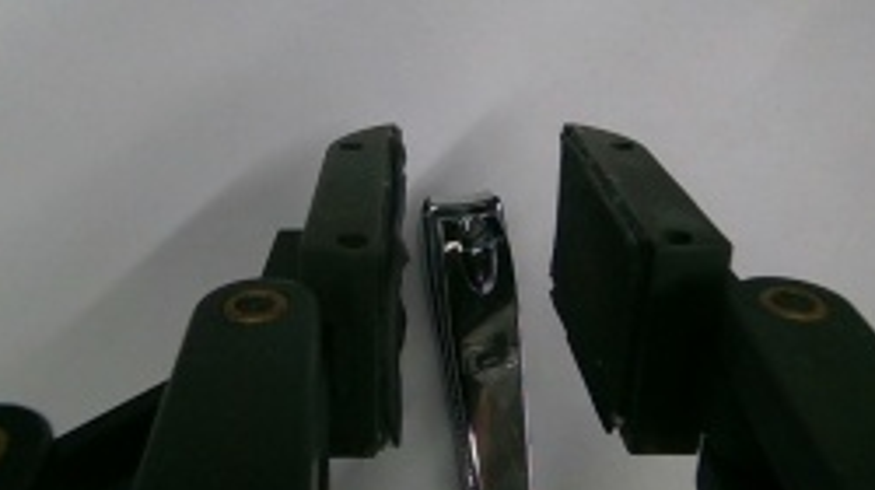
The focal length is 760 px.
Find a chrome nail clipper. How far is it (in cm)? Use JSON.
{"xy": [484, 386], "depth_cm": 11.4}
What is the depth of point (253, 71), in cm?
12.3
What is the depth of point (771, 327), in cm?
6.9
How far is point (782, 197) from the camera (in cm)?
13.8
